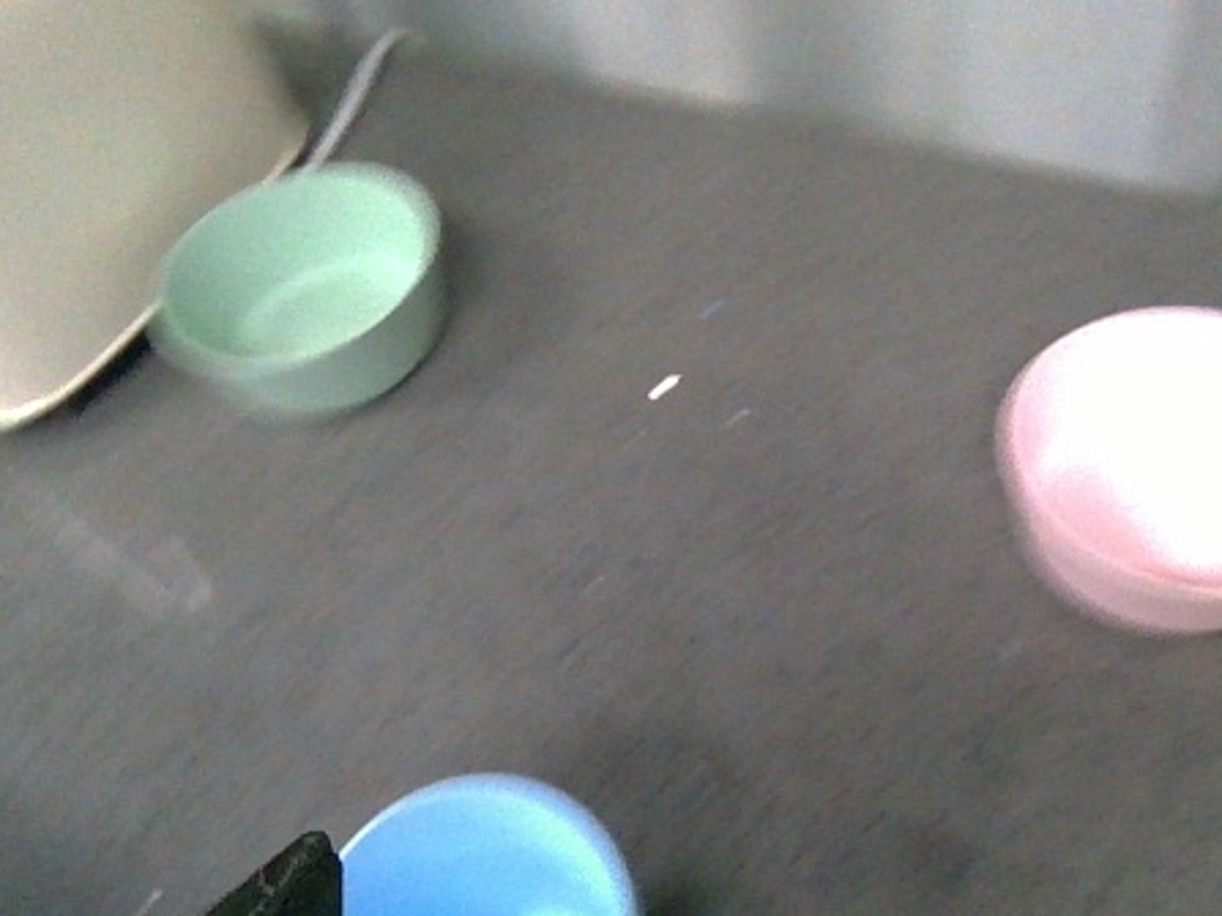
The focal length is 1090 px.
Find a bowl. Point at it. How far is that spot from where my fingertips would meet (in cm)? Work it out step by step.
Where the fingertips would meet: pixel (783, 859), depth ~ 10.0 cm
Bowl: pixel (299, 302), depth ~ 50.3 cm
Ahead = object depth - fingertip depth = 50.3 - 10.0 = 40.3 cm
Right of the fingertips ~ -19.3 cm
Down from the fingertips ~ -16.7 cm
Total distance = sqrt(ahead**2 + right**2 + down**2) = sqrt(40.3**2 + (-19.3)**2 + (-16.7)**2) = 47.7 cm
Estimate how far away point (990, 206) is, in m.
0.502
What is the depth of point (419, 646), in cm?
39.9
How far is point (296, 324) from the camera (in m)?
0.498
